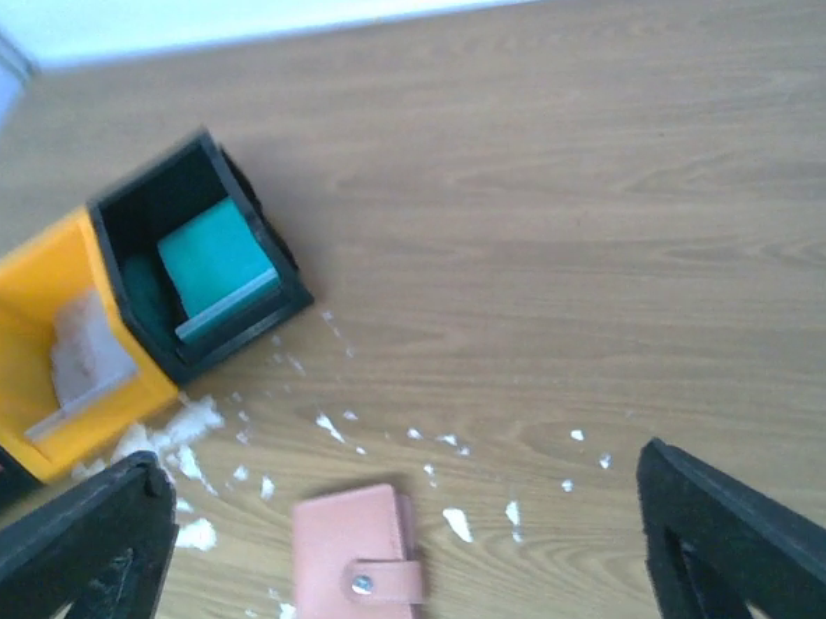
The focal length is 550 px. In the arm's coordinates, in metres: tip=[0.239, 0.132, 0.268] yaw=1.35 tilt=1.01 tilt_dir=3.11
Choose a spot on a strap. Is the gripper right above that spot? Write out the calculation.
Strap: at (375, 583)
Going straight down, the gripper lands at: (534, 568)
Error right in the picture ~ -0.088 m
Error up in the picture ~ -0.007 m
Picture right, in the arm's axes = (cos(yaw), sin(yaw)) = (cos(1.35), sin(1.35)) = (0.219, 0.976)
Picture up, in the arm's axes = (-sin(yaw), cos(yaw)) = (-0.976, 0.219)
Move = error right * picture right + error up * picture up = -0.088 * (0.219, 0.976) + (-0.007) * (-0.976, 0.219) = (-0.012, -0.087) m
New position = tip + move = (0.239, 0.132) + (-0.012, -0.087) = (0.227, 0.045) m
Length of the move = sqrt((-0.012)**2 + (-0.087)**2) = 0.088 m
Lined up (within 0.02 m)? 0.088 >= 0.02, so no
